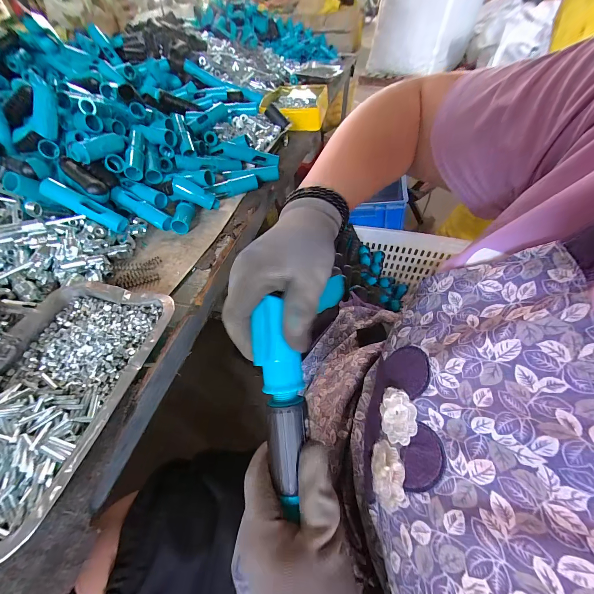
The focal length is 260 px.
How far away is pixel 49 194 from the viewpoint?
1.369 feet

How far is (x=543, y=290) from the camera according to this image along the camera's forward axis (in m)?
0.16

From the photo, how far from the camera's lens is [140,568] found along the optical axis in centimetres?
28.3

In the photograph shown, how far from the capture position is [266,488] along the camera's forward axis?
18.0cm

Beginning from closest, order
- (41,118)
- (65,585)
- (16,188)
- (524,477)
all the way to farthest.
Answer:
(524,477), (65,585), (16,188), (41,118)

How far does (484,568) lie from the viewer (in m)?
0.12

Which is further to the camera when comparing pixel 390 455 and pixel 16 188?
pixel 16 188

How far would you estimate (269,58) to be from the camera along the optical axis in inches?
65.08

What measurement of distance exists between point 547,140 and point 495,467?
229 millimetres

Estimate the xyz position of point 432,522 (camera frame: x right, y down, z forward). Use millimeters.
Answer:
(76, 126, 144)

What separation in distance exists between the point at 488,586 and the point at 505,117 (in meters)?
0.30

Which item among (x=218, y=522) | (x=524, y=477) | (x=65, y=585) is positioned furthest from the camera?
(x=218, y=522)

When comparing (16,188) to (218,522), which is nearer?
(218,522)

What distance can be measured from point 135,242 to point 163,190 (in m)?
0.12

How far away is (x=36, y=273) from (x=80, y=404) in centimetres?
25.1

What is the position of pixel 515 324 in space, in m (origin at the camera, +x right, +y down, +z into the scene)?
(0.134, 0.017, 0.158)

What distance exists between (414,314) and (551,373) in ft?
0.31

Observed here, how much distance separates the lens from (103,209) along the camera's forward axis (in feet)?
1.44

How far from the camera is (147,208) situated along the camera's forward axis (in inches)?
18.78

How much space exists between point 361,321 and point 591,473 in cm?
34.2

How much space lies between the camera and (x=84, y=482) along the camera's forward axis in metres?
0.23

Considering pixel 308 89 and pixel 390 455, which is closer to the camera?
pixel 390 455

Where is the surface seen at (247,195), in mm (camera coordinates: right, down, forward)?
(-110, -226, 571)
